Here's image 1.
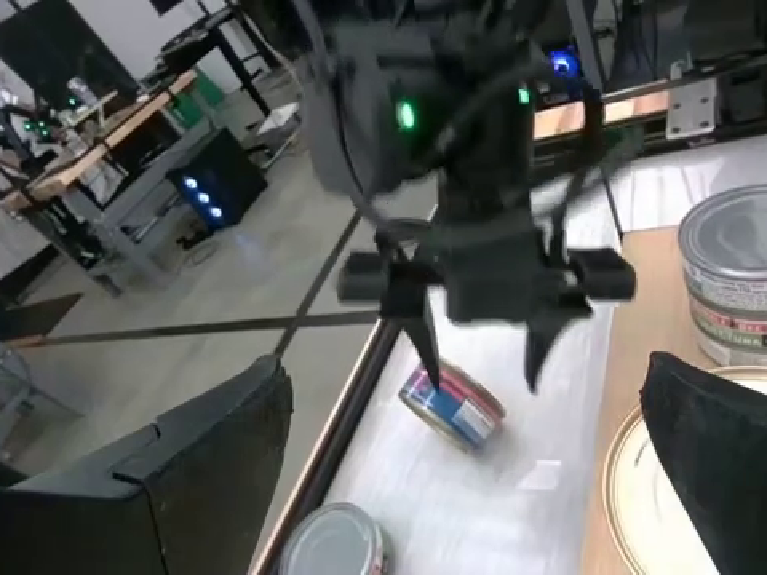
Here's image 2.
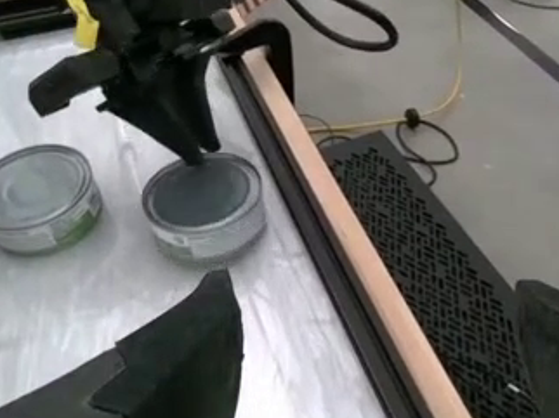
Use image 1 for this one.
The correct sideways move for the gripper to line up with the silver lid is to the right.
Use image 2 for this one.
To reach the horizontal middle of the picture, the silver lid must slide right.
